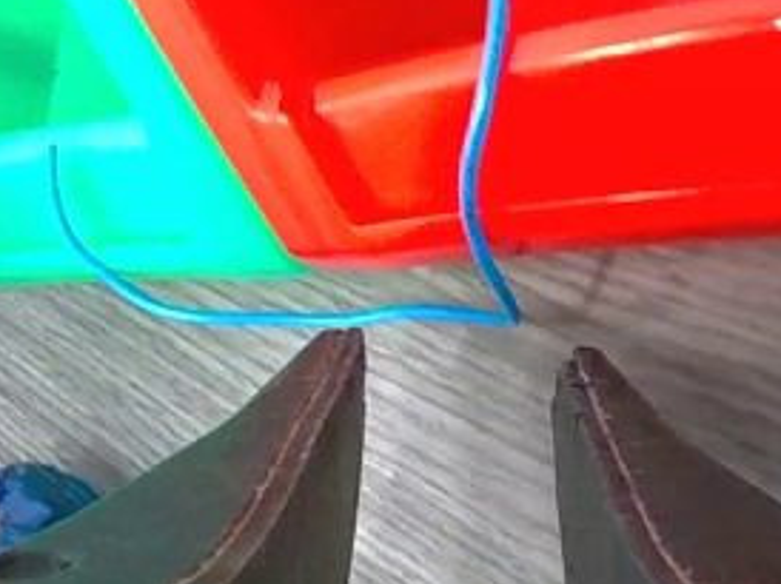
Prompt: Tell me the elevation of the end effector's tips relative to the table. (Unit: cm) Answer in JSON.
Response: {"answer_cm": 2.0}

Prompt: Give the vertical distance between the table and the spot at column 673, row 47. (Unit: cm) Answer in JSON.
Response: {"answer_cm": 4.9}

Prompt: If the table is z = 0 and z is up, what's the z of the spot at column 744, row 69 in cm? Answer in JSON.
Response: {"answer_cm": 4.7}

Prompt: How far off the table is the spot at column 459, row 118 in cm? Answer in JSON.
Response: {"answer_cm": 4.6}

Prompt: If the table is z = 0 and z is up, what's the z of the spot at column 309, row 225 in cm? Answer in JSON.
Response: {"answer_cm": 4.0}

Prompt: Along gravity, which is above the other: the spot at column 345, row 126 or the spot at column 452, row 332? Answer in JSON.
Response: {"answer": "spot at column 345, row 126"}

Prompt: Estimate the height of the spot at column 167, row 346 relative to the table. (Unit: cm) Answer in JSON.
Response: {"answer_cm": 0.0}

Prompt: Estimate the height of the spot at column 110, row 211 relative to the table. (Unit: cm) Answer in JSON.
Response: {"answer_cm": 4.0}

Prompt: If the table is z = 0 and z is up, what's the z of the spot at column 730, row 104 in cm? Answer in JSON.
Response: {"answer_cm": 4.4}

